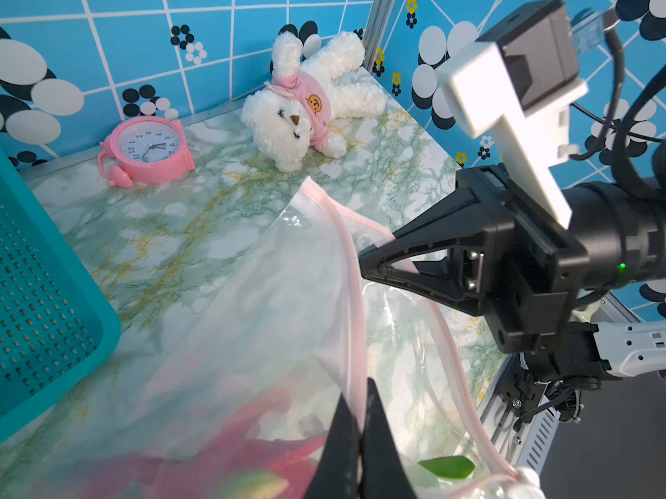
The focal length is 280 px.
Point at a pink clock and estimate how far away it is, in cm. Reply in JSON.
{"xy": [147, 146], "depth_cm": 46.4}
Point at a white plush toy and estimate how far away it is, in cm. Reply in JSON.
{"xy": [289, 111], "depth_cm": 49.2}
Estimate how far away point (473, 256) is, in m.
0.155
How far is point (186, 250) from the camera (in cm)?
43.9
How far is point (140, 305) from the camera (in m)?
0.389
